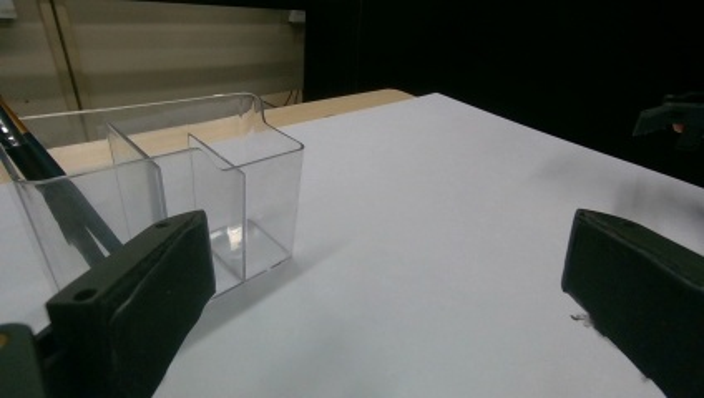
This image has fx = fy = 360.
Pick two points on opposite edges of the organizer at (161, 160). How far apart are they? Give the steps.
True size ≈ 12.4 cm
Opposite edges: (27, 216), (297, 185)
Size in the image = √((297 - 27)² + (216 - 185)²) = 272 px
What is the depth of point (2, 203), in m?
0.255
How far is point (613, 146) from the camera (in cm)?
102.5
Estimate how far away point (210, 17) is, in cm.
146.6
